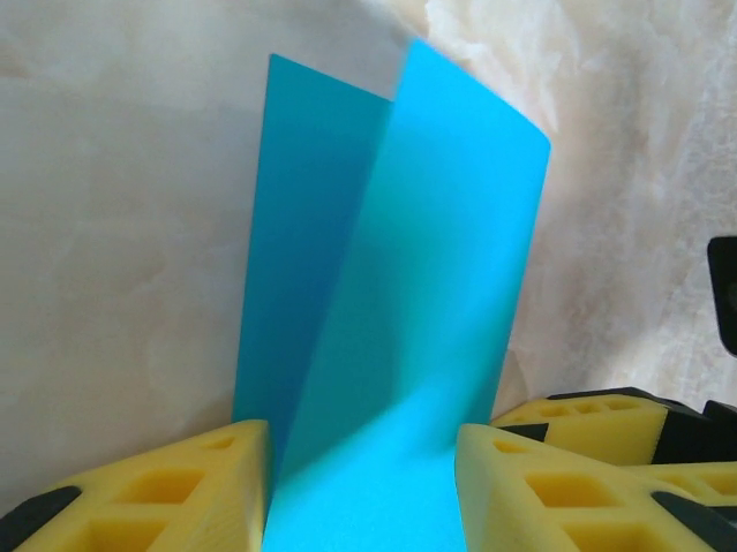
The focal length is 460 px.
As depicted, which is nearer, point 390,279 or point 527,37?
point 390,279

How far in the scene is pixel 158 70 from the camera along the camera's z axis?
7.4 centimetres

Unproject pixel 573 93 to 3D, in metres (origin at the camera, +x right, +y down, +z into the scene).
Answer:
(0.074, -0.065, 0.163)

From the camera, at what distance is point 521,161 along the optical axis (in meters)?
0.133

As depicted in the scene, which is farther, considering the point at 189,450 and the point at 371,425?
the point at 371,425

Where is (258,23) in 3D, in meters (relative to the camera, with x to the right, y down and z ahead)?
(-0.021, -0.047, 0.084)

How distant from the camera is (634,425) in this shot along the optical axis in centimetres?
15.1

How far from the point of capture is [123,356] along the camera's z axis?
7.8 centimetres

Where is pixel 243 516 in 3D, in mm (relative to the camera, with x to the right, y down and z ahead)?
(-21, 40, 74)

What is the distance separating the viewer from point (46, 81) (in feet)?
0.213

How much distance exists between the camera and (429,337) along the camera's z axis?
124mm

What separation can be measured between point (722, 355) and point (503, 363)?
1.152 ft

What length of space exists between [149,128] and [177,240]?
0.76 inches

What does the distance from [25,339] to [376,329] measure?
0.227ft

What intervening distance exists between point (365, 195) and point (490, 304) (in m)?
0.061

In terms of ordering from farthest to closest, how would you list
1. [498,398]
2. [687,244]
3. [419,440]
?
[687,244] > [498,398] > [419,440]

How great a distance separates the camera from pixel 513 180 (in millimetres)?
133

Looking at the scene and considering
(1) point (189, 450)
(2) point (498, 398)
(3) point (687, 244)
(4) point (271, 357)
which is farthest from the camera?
(3) point (687, 244)

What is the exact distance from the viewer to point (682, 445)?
0.496 feet

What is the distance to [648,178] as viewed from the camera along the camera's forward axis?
221mm

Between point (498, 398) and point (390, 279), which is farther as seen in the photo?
point (498, 398)

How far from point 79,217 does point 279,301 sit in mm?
40

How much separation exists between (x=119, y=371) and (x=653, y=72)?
24.1cm
